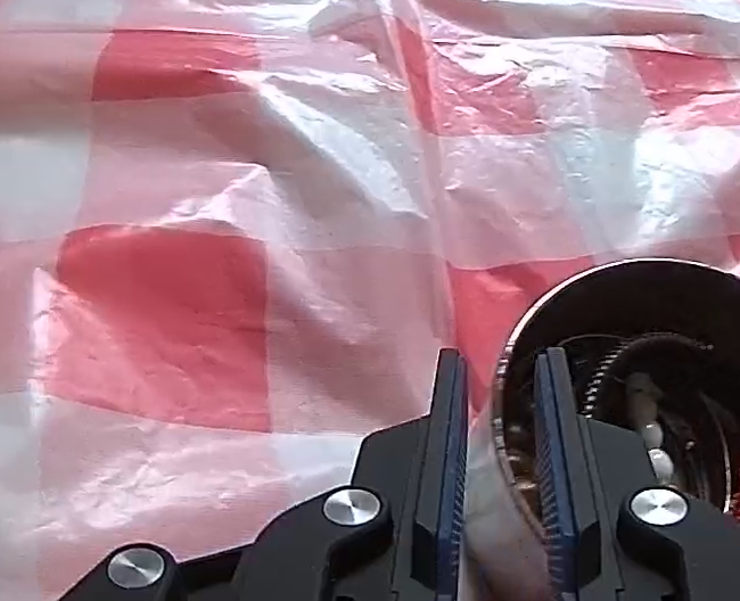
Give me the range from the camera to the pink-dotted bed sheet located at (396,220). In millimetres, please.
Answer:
not in view
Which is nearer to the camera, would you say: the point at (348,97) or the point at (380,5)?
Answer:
the point at (348,97)
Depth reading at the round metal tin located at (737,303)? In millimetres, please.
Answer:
172 mm
